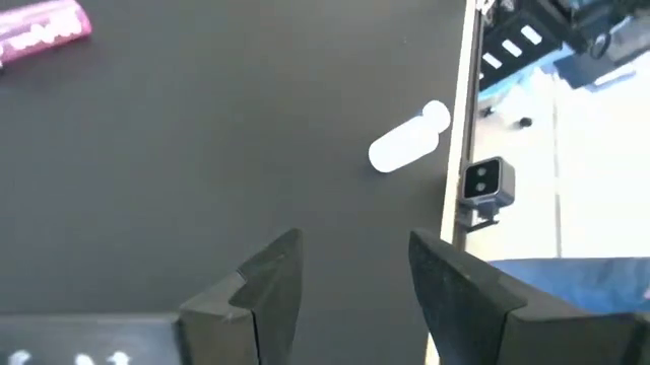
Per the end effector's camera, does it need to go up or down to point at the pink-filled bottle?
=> up
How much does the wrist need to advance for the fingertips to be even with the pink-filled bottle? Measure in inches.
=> 5 inches
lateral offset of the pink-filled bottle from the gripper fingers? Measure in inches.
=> left: 7 inches
